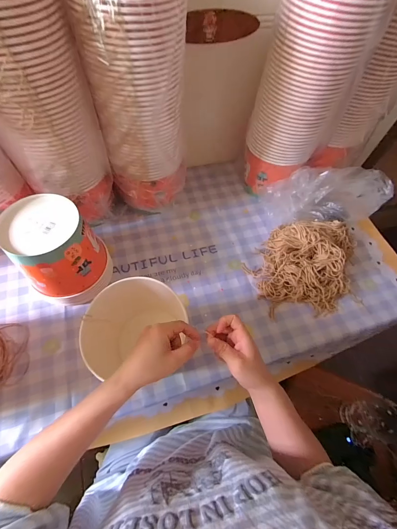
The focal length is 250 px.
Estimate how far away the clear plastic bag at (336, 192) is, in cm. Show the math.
Edge pixels: (261, 197), (394, 192)
Physical size ≈ 32.7 cm
Size in the image = √((394 - 261)² + (197 - 192)²) = 133 px
Depth = focal length · physical size / size in the image = 250 · 32.7 / 133 = 61.5 cm
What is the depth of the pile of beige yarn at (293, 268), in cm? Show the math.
Edge pixels: (244, 269), (348, 269)
Physical size ≈ 23.5 cm
Size in the image = 348 - 244 = 104 px
Depth = focal length · physical size / size in the image = 250 · 23.5 / 104 = 56.5 cm
